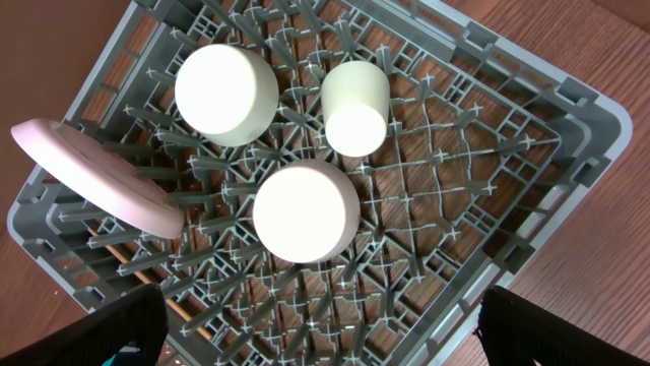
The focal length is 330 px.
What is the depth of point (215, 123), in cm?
36.0
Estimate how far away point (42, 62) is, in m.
0.437
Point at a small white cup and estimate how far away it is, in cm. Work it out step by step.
Pixel: (226, 92)
Opposite edges: (183, 63), (271, 122)
Size in pixels = √((271 − 183)² + (122 − 63)²) = 106 px
Physical size ≈ 11.4 cm
Depth = focal length × physical size ÷ size in pixels = 330 × 11.4 ÷ 106 = 35.5 cm
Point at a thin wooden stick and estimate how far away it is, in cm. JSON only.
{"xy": [114, 250], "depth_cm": 46.9}
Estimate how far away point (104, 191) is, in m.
0.277
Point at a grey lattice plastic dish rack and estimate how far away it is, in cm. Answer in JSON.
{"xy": [407, 294], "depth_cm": 39.4}
